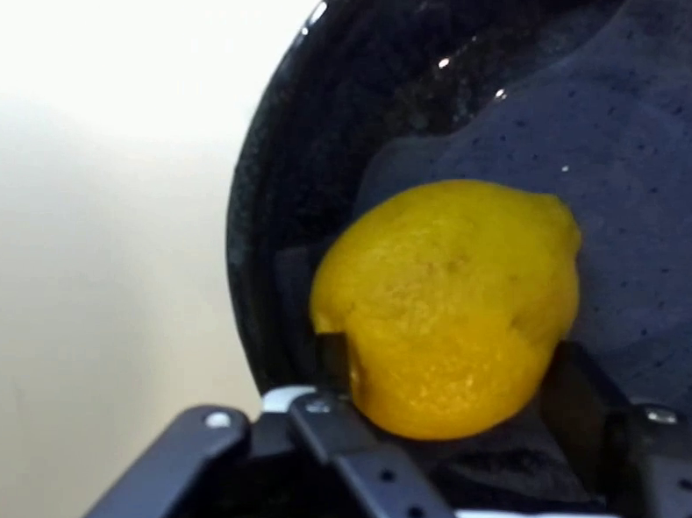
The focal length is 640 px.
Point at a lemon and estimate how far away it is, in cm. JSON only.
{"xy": [445, 287], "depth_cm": 15.0}
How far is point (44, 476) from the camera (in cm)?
23.6
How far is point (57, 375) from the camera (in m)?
0.230
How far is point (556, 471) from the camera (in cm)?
19.7
